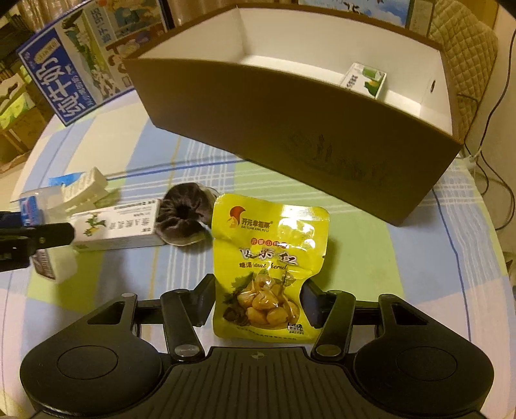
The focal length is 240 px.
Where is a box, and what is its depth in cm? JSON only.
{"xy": [290, 135], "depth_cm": 19.2}
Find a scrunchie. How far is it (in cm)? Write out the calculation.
Pixel: (182, 219)
Endpoints: (177, 246), (193, 182)
Size in pixels = √((193 - 177)² + (246 - 182)²) = 66 px
True size ≈ 5.9 cm
Depth = focal length × true size / size in pixels = 240 × 5.9 / 66 = 21.5 cm
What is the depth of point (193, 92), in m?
0.204
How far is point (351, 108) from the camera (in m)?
0.136
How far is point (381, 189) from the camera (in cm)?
18.2
